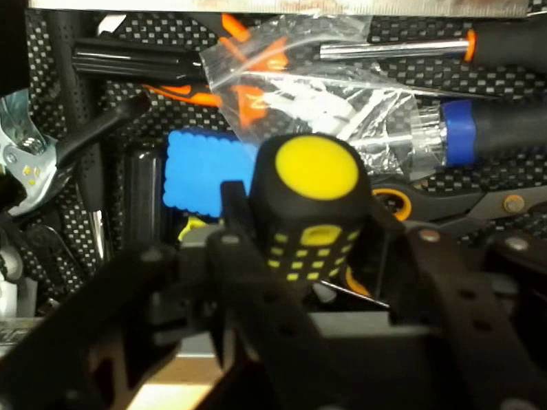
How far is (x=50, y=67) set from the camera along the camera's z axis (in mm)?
350

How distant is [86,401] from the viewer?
0.077m

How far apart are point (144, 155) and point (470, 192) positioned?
0.743 ft

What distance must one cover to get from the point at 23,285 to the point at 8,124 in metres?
0.133

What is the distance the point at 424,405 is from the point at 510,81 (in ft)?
1.006

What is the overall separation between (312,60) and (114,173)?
0.165 metres

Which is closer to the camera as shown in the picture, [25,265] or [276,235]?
[276,235]

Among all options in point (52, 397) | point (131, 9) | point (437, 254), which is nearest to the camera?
point (52, 397)

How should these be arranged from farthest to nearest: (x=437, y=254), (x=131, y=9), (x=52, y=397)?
(x=131, y=9), (x=437, y=254), (x=52, y=397)

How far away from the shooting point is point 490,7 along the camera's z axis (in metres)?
0.319

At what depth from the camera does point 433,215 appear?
1.177ft

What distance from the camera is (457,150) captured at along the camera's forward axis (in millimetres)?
334

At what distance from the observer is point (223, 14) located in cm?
32.2

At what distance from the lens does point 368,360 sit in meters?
0.090

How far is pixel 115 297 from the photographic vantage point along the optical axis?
101mm

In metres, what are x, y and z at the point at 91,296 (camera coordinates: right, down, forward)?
(-0.038, 0.019, 0.102)

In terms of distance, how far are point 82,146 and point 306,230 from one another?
243mm

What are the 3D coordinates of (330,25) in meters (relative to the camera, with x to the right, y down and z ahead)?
(0.035, -0.114, 0.323)

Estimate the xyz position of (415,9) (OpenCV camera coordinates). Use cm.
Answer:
(8.5, -11.9, 31.6)

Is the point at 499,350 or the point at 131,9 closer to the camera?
the point at 499,350

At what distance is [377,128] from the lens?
33.8 cm

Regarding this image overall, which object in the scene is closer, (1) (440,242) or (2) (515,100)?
(1) (440,242)

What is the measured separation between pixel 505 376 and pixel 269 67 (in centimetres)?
27.7
